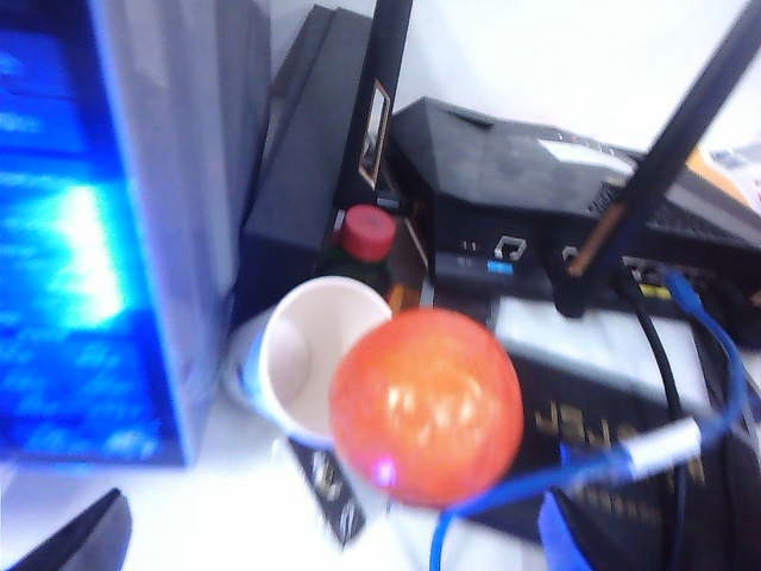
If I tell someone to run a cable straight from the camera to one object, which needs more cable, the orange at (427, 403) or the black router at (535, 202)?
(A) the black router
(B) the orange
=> A
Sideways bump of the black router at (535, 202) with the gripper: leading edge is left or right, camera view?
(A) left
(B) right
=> B
